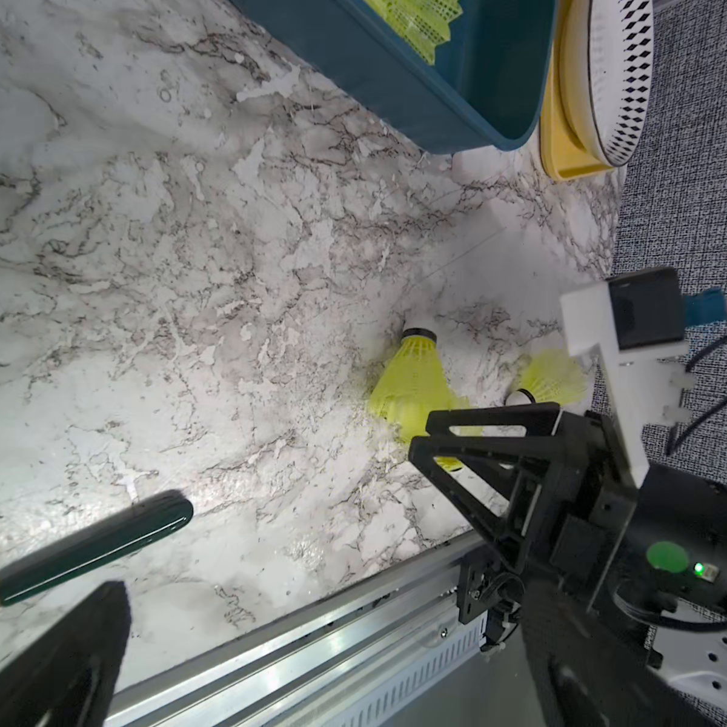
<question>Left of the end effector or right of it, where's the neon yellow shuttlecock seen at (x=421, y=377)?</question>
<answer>Going by the photo, right.</answer>
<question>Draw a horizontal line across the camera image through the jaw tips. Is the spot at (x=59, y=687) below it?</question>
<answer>Yes.</answer>
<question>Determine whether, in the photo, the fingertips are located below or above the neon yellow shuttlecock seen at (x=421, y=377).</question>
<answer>The fingertips appear below the neon yellow shuttlecock seen at (x=421, y=377) in the photo.</answer>
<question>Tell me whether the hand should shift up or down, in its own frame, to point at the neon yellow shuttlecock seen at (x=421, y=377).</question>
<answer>Shift down.</answer>
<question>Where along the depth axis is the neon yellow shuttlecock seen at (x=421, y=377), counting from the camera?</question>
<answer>It's roughly 279 millimetres from the lens.</answer>
